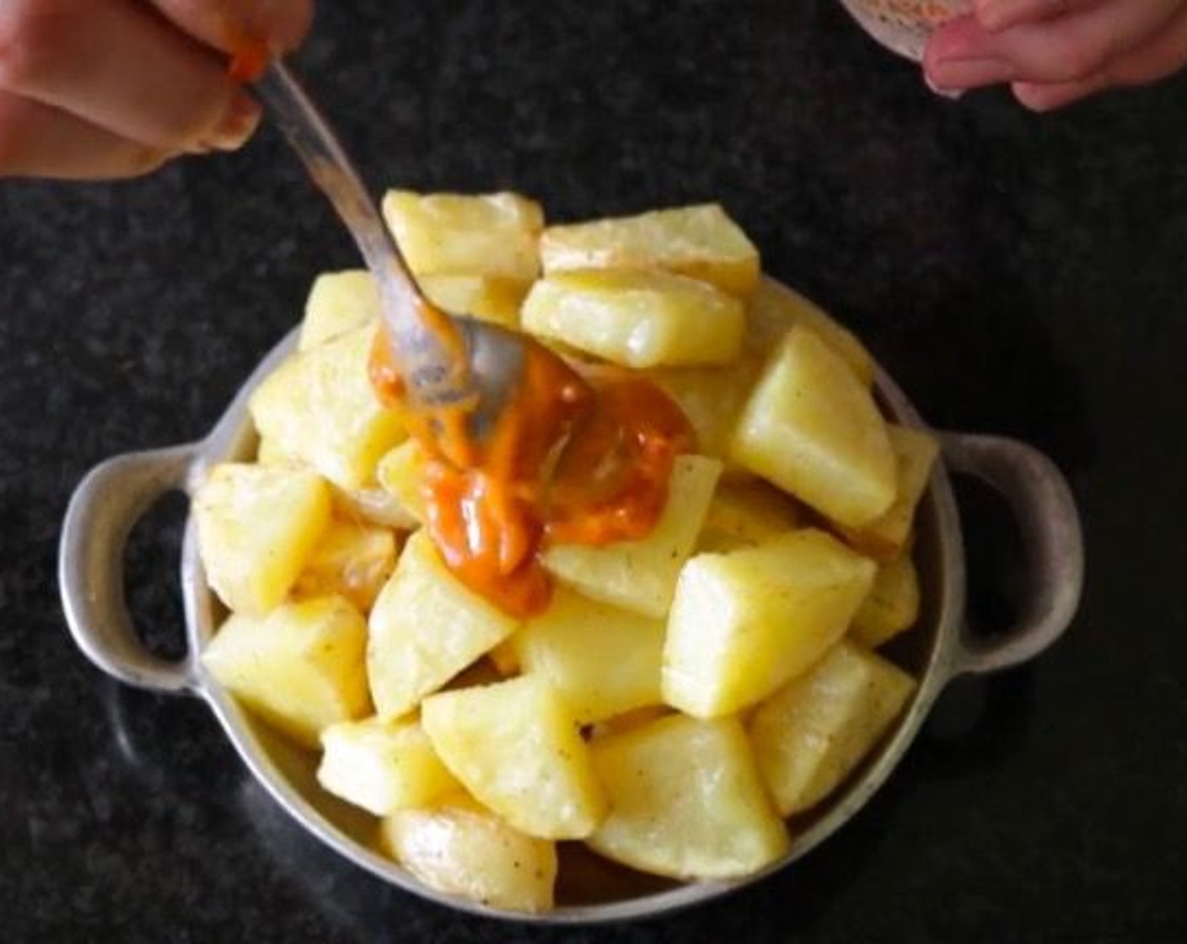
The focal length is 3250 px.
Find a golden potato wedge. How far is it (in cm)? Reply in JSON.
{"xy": [659, 246], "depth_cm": 70.9}
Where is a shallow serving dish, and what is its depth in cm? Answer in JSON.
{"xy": [593, 880], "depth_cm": 68.3}
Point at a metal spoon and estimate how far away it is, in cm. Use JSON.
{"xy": [394, 276], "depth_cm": 65.8}
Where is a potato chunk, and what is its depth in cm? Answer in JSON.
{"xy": [636, 316], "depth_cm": 67.5}
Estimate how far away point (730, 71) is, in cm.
82.0
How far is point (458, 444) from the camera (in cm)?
66.5
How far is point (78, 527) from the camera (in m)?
0.702
